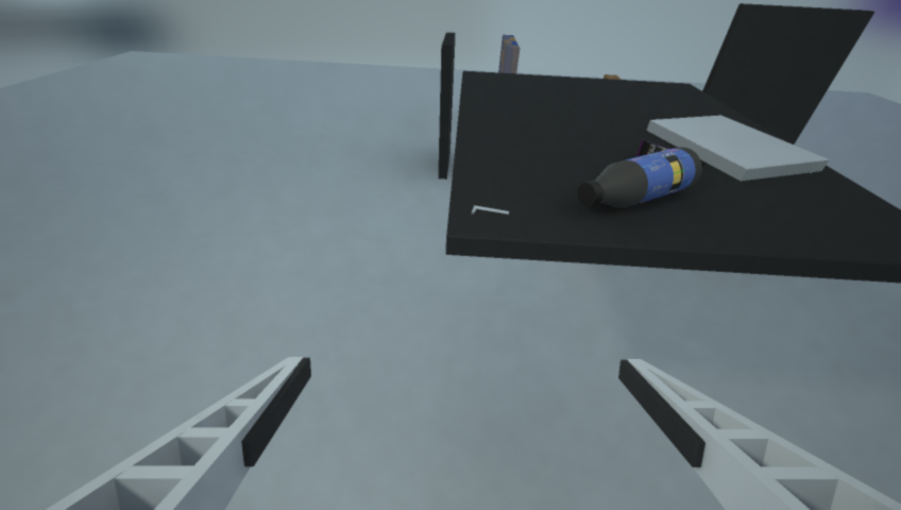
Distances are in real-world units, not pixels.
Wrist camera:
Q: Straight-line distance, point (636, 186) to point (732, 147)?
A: 12.6 in
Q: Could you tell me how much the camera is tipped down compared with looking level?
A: 38 deg
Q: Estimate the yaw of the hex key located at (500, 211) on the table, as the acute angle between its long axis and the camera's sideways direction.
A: 15 deg
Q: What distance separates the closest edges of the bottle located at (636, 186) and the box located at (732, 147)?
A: 4.7 in
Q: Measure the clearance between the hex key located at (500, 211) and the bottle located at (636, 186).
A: 3.6 in
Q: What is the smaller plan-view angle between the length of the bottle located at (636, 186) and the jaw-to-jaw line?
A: 28 deg
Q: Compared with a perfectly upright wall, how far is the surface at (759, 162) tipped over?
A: 88 deg
